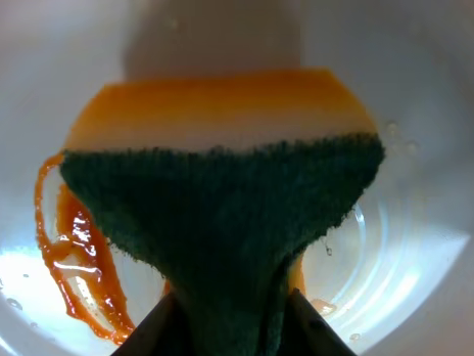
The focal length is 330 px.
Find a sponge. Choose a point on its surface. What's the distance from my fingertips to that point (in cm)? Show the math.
Where the fingertips would meet: pixel (232, 302), depth ~ 9.5 cm
Sponge: pixel (218, 167), depth ~ 6.5 cm
Ahead = object depth - fingertip depth = 6.5 - 9.5 = -3.0 cm
Right of the fingertips ~ -0.3 cm
Down from the fingertips ~ -3.7 cm
Straight-line distance = sqrt(ahead**2 + right**2 + down**2) = sqrt((-3.0)**2 + (-0.3)**2 + (-3.7)**2) = 4.8 cm
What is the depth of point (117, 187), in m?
0.068
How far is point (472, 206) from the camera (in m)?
0.103
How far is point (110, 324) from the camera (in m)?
0.113
